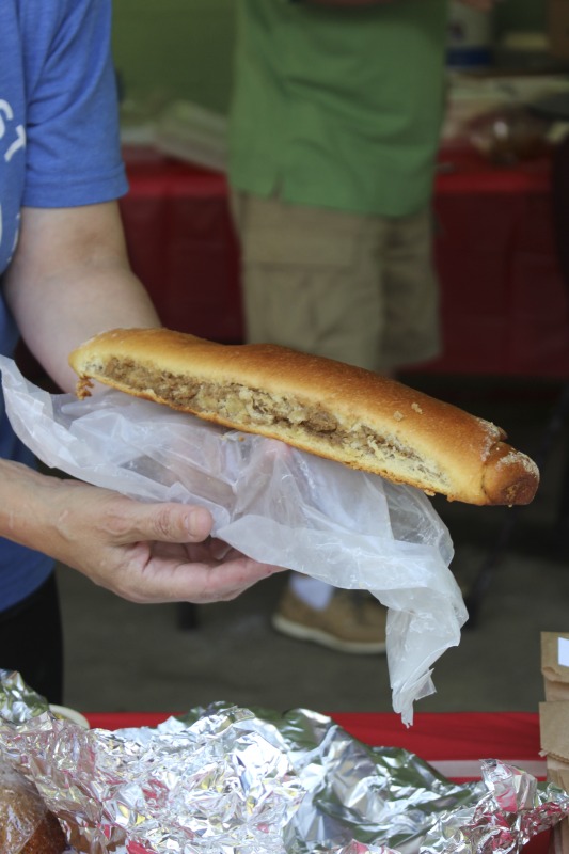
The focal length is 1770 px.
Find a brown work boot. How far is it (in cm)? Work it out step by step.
Position in the image: (335, 621)
Endpoints: (273, 614), (384, 628)
Apparent size = √((384 − 273)² + (628 − 614)²) = 112 px
Physical size ≈ 21.3 cm
Distance from the camera = focal length × physical size / apparent size = 1770 × 21.3 / 112 = 336.6 cm
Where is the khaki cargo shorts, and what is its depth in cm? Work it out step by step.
Position in the image: (338, 282)
Endpoints: (240, 241), (437, 322)
Apparent size = √((437 − 240)² + (322 − 241)²) = 213 px
Physical size ≈ 37.3 cm
Distance from the camera = focal length × physical size / apparent size = 1770 × 37.3 / 213 = 310.0 cm
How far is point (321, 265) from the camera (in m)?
3.047
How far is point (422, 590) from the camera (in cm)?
140.6
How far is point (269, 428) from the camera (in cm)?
146.0
